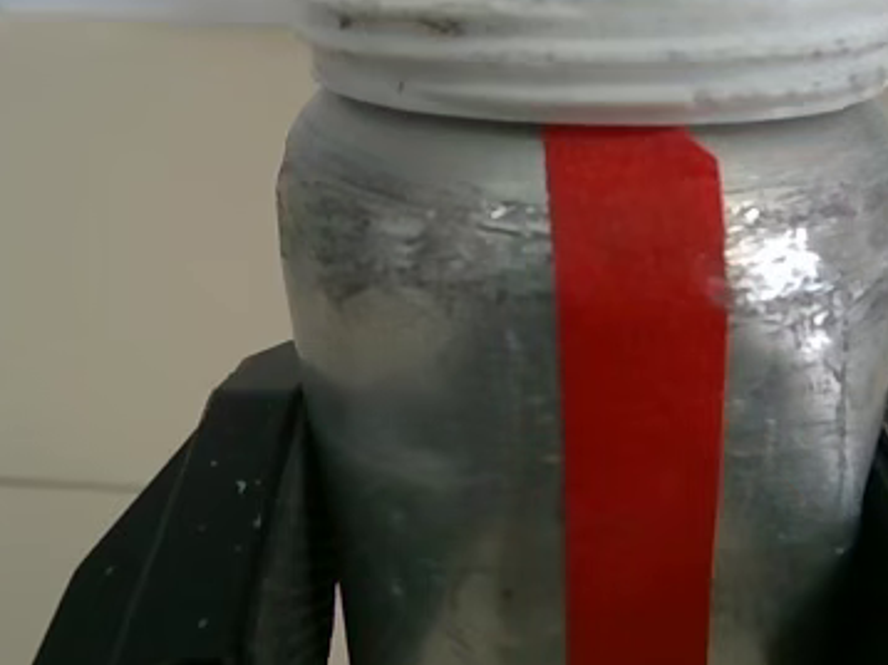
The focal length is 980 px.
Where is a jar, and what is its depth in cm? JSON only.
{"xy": [435, 400], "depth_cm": 6.3}
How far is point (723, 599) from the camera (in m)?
0.07
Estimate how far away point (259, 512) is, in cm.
6.6
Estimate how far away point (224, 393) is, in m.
0.08
